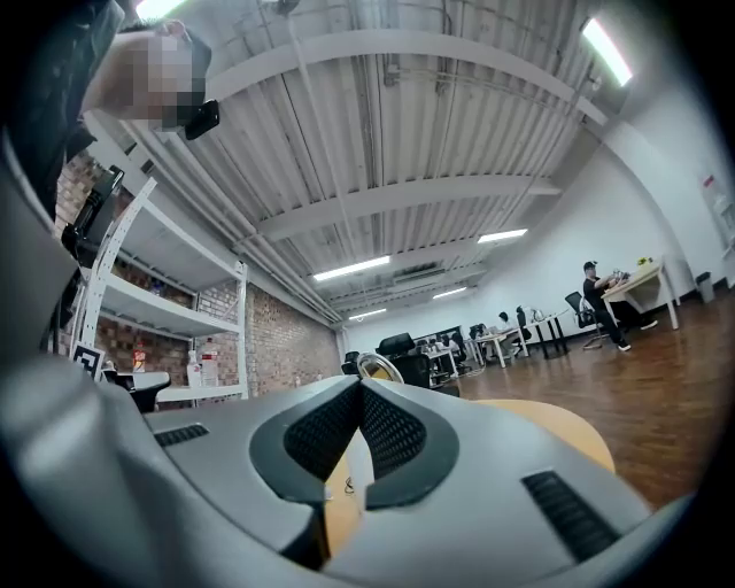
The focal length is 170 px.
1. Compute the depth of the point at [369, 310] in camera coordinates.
4.731 meters
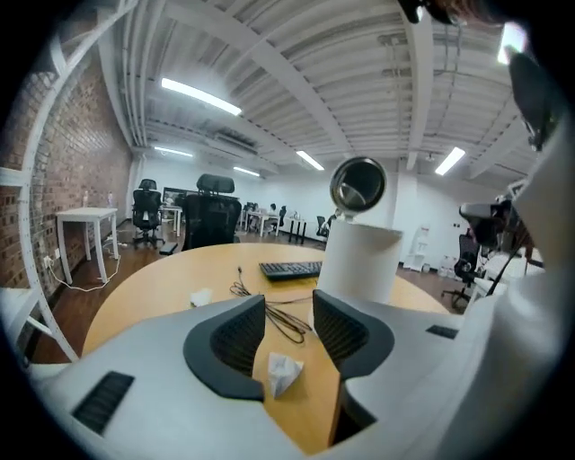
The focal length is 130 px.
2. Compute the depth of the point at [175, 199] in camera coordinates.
3.529 meters
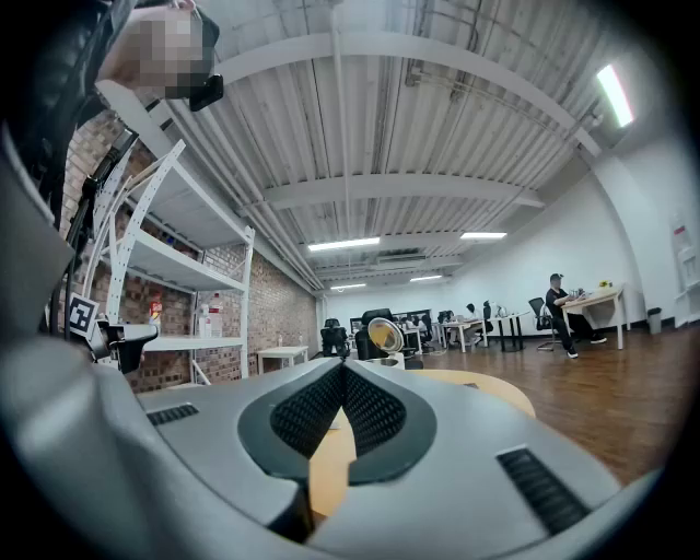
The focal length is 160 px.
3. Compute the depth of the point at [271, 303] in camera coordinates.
2.795 meters
